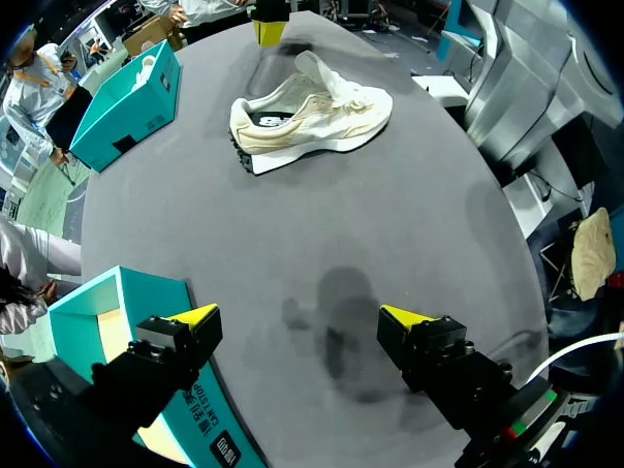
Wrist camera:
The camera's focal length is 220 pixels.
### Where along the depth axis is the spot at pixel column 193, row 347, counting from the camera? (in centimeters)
6.8 centimeters

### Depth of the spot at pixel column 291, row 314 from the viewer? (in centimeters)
28.1 centimeters

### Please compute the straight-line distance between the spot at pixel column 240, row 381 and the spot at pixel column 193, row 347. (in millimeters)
258 millimeters

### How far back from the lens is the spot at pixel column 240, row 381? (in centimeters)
25.2 centimeters

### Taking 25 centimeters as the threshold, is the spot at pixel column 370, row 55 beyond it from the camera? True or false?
true

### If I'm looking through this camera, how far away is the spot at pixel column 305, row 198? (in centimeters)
32.9 centimeters

